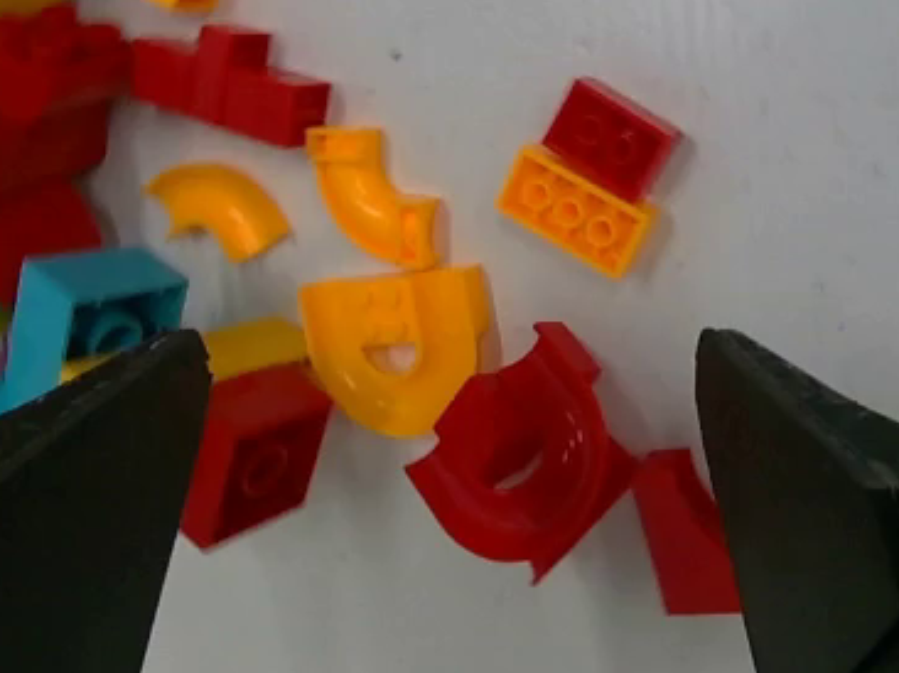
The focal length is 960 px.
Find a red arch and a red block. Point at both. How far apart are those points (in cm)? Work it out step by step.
Red arch: at (524, 440), depth ≈ 21.2 cm
Red block: at (615, 131), depth ≈ 19.5 cm
Gap in the image plane ≈ 6.8 cm
Depth gap = 21.2 − 19.5 = 1.7 cm
Distance = √(gap in the image plane² + depth gap²) = √(6.8² + 1.7²) = 7.0 cm
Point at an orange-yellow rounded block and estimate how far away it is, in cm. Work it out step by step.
Pixel: (404, 345)
Opposite edges: (391, 275), (410, 439)
Apparent span = √((410 − 391)² + (439 − 275)²) = 165 px
Physical span ≈ 4.0 cm
Distance from the camera = focal length × physical span / apparent span = 960 × 4.0 / 165 = 23.3 cm
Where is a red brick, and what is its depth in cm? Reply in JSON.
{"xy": [259, 458], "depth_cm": 21.3}
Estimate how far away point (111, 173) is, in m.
0.27
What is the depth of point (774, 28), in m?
0.19
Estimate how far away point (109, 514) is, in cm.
11.3
